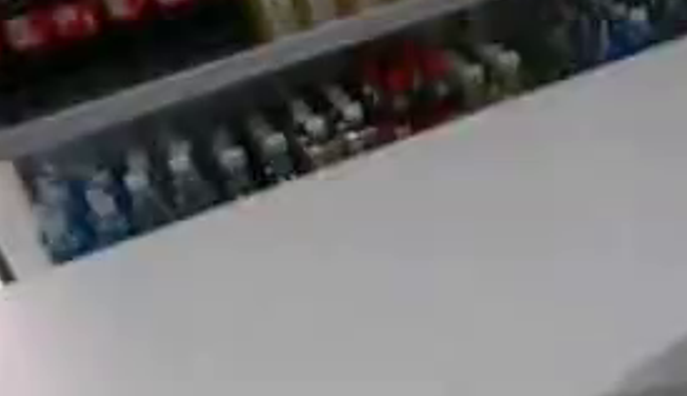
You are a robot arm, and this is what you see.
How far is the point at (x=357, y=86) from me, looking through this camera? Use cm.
147.6 centimeters
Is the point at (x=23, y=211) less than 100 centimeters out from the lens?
no
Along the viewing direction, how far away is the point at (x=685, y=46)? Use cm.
65.4 centimeters
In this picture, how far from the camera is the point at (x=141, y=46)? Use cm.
130.6 centimeters
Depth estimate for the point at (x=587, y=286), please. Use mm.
395 millimeters
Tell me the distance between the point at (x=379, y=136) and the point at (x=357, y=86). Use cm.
12.5 centimeters
